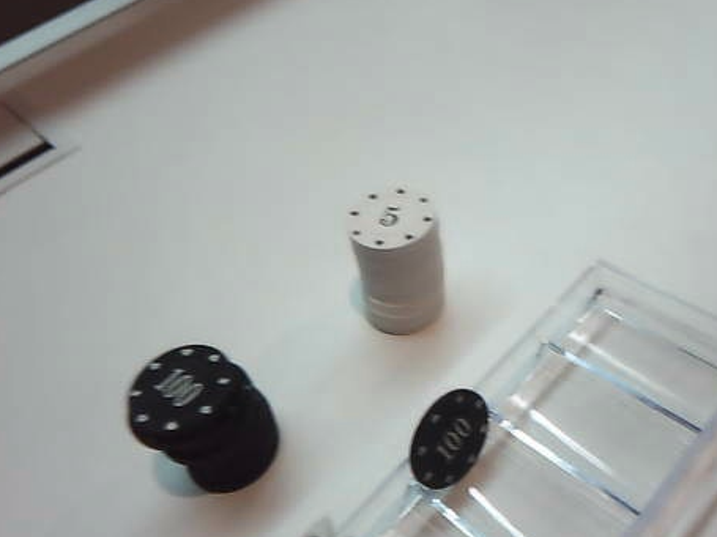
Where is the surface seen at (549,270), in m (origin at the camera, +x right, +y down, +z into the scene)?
(0.090, 0.001, 0.332)

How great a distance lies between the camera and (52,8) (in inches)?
22.70

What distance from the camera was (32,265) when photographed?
410 mm

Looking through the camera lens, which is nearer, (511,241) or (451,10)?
(511,241)

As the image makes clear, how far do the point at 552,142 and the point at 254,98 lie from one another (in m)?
0.20

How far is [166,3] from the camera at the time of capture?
0.61 meters

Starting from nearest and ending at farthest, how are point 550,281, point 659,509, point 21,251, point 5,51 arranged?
point 659,509 < point 550,281 < point 21,251 < point 5,51

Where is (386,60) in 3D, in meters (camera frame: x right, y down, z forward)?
(0.019, -0.141, 0.488)

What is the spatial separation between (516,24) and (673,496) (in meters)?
0.34

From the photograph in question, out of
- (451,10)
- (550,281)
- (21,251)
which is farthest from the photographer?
(451,10)

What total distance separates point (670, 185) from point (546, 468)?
0.563 feet

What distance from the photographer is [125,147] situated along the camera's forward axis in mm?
476

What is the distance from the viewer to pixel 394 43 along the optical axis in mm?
502

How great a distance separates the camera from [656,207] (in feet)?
1.14

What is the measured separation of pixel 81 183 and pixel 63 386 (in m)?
0.16

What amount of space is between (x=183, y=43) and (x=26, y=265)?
23.3 cm

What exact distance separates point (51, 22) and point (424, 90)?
13.99 inches

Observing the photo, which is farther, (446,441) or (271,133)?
(271,133)

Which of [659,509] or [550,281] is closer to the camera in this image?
[659,509]

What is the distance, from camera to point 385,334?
0.33 m

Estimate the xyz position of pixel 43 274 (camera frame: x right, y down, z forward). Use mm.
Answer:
(-171, 4, 401)

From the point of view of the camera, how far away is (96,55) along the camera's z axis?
572mm

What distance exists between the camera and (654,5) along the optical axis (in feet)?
1.55
